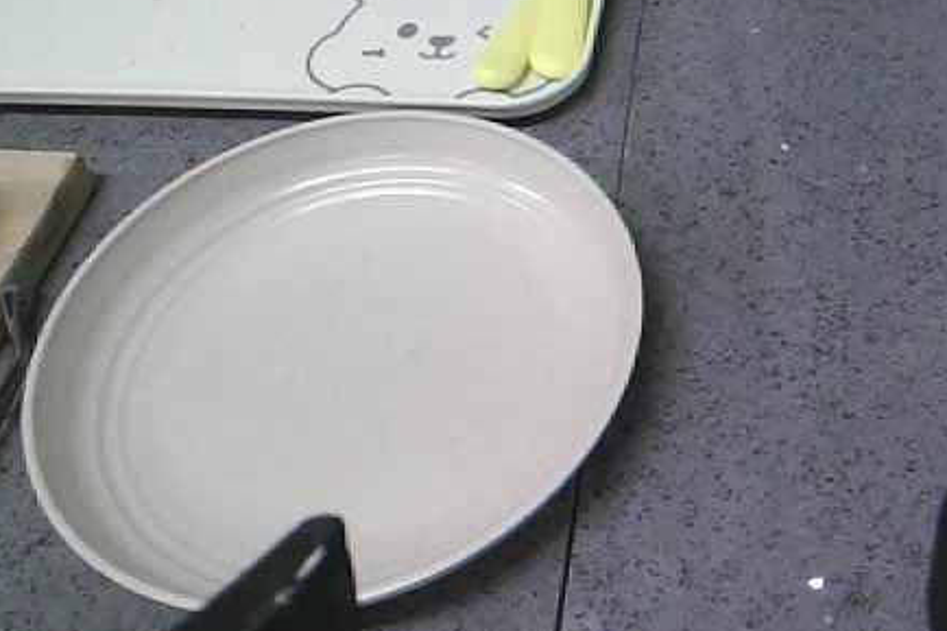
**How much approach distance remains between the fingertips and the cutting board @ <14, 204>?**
approx. 29.7 centimeters

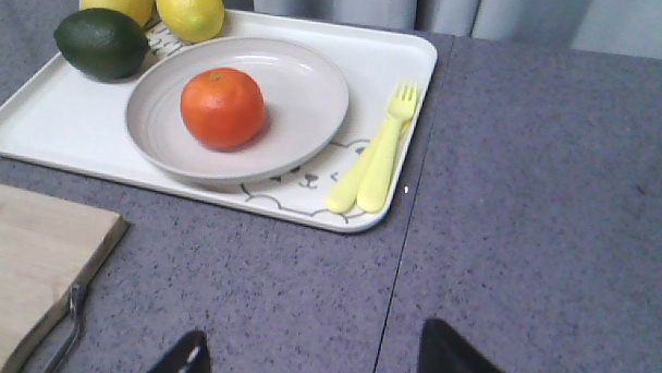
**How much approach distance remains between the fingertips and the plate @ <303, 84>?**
approx. 44.3 centimeters

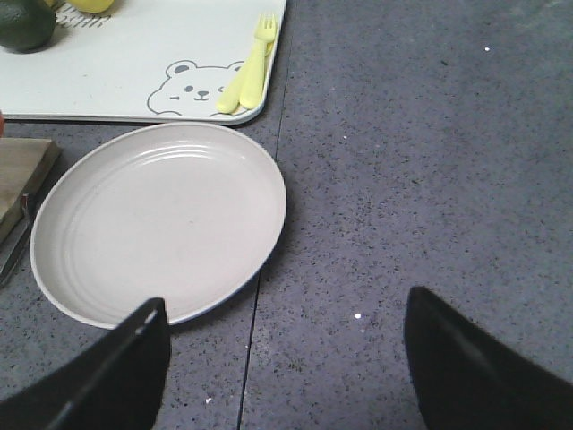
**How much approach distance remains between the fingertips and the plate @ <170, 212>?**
approx. 25.1 centimeters

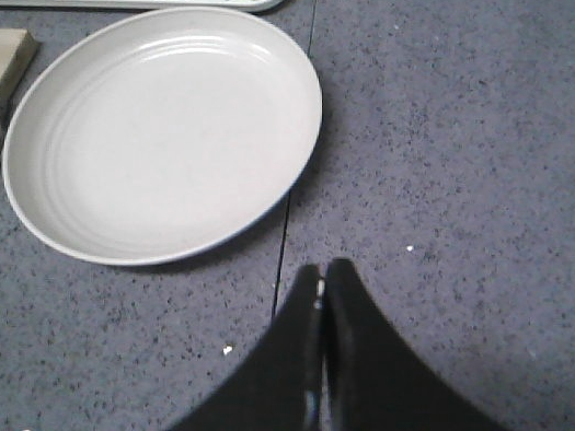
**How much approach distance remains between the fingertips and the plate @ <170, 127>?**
approx. 24.8 centimeters

